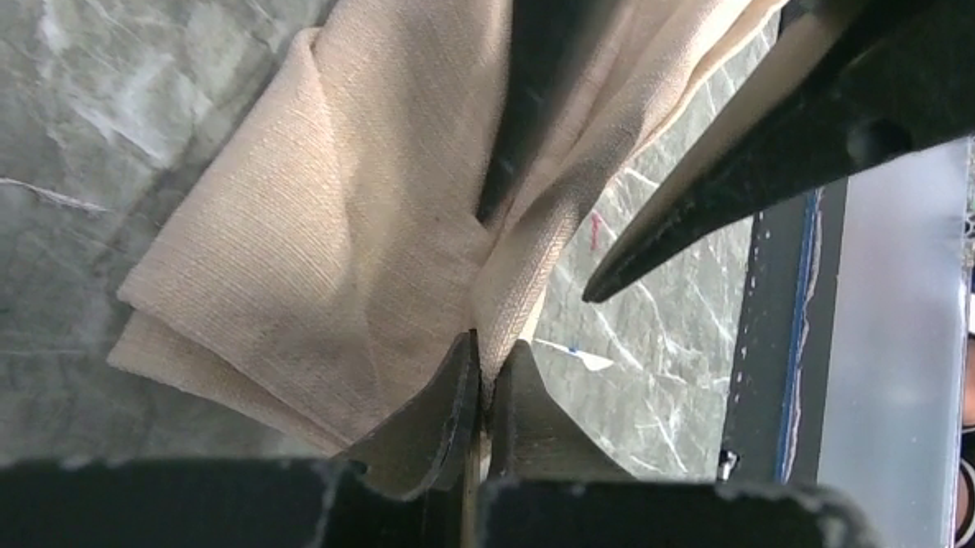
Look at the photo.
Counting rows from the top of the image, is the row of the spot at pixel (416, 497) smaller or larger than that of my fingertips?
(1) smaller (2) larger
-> (2) larger
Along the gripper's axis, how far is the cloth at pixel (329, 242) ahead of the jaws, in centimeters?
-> 1.8 cm
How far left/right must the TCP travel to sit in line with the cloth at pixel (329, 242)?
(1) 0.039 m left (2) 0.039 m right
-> (1) 0.039 m left
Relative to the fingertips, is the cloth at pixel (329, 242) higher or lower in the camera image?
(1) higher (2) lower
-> (1) higher
